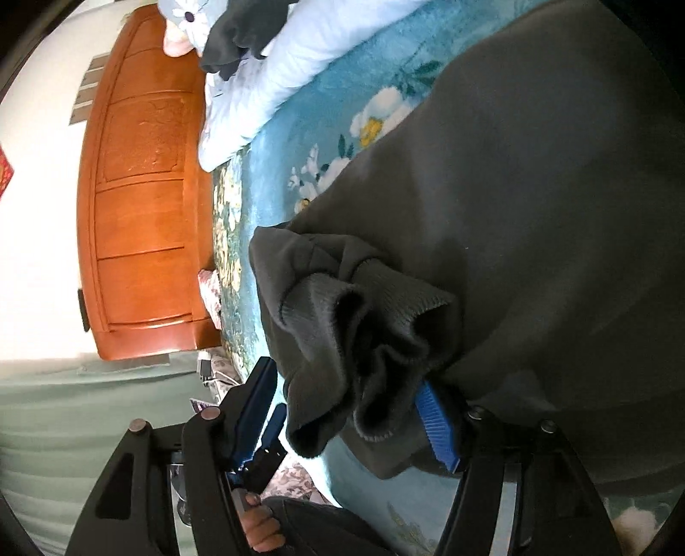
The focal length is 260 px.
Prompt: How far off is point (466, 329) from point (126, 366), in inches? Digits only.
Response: 52.4

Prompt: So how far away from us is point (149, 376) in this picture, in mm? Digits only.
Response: 935

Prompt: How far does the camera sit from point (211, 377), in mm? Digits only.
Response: 841

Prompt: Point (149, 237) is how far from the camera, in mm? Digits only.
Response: 766

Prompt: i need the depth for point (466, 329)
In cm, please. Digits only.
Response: 9.5

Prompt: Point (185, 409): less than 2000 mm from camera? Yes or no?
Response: Yes.

